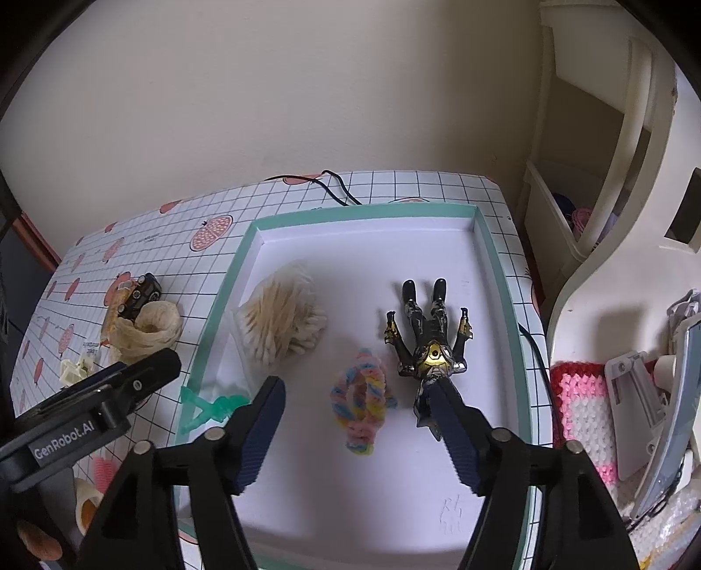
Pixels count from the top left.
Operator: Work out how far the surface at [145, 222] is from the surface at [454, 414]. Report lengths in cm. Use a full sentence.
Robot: A straight line from the surface at [145, 222] to the surface at [454, 414] would be 60.1 cm long.
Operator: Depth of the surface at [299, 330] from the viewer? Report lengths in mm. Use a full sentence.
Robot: The camera sees the surface at [299, 330] at a depth of 190 mm.
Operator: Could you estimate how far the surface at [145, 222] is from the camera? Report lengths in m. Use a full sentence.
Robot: From the viewpoint of this photo, the surface at [145, 222] is 0.404 m away.
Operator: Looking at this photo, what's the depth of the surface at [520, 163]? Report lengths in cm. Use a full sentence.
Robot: The surface at [520, 163] appears at a camera distance of 32.6 cm.
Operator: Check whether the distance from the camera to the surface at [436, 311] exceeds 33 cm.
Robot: no
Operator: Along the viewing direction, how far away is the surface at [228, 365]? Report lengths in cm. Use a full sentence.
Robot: The camera sees the surface at [228, 365] at a depth of 20.5 cm.
